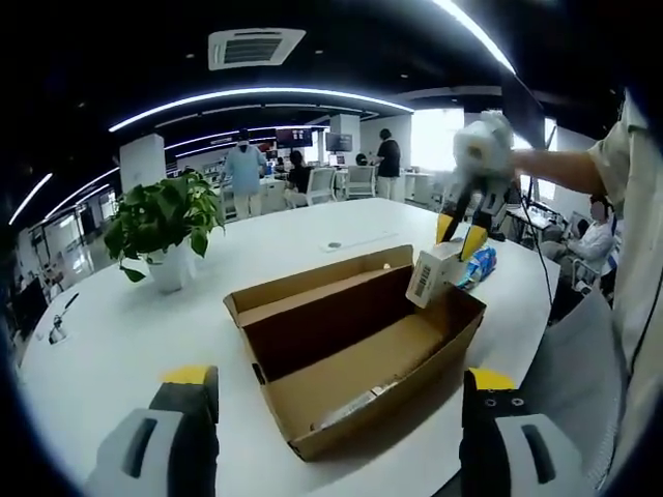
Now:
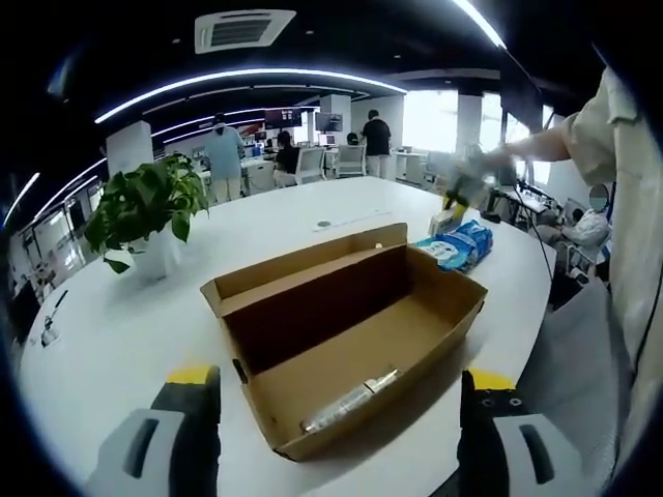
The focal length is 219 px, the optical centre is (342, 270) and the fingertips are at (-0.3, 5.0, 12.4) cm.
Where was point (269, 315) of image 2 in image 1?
[284, 327]
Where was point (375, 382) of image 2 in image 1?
[380, 389]
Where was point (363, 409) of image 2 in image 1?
[368, 409]
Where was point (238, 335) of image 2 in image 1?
[255, 344]
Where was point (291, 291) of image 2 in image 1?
[305, 306]
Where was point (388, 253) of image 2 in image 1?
[395, 273]
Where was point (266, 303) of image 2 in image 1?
[282, 317]
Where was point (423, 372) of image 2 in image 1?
[425, 380]
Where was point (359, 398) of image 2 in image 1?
[365, 401]
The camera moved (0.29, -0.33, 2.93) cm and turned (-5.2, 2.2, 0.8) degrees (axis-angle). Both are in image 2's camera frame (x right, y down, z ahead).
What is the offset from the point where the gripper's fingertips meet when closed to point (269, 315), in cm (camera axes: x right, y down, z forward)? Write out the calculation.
Match in image 1: (284, 327)
Lens distortion: small
Corrected for the turn = (284, 327) rotated by (5.2, -2.2, -0.8) degrees = (277, 308)
Shift in x = 277 - 269 = 8 px, too small to triangulate
Estimated depth ~ 24.1 cm
Right of the camera ~ -8.4 cm
Down from the camera ~ 5.3 cm
Offset = (right, down, depth) - fingertips = (-8.4, 5.3, 24.1) - (-0.3, 5.0, 12.4) = (-8.1, 0.3, 11.7) cm
Between the fingers? no
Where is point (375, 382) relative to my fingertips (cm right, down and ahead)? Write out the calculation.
Match in image 1: (380, 389)
Lens distortion: too large to triangulate
Estimated depth ~ 21.2 cm
Right of the camera ~ 3.6 cm
Down from the camera ~ 12.1 cm
Offset = (right, down, depth) - fingertips = (3.6, 12.1, 21.2) - (-0.3, 5.0, 12.4) = (3.9, 7.1, 8.8) cm
Between the fingers? no
